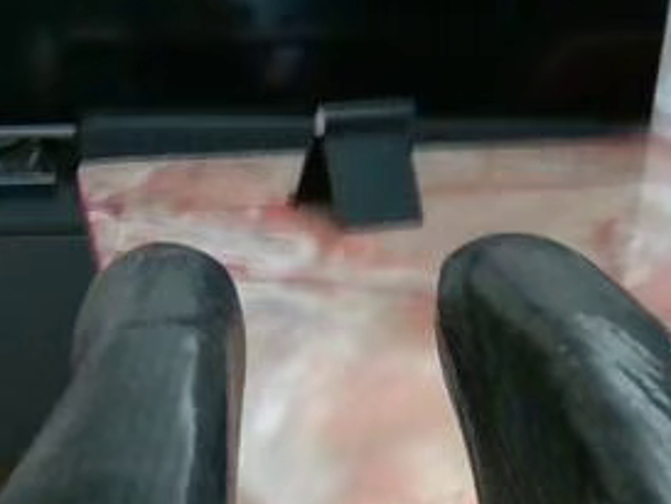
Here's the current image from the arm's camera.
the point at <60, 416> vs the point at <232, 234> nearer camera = The point at <60, 416>.
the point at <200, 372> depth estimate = 7 centimeters.
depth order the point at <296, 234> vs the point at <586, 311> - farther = The point at <296, 234>.
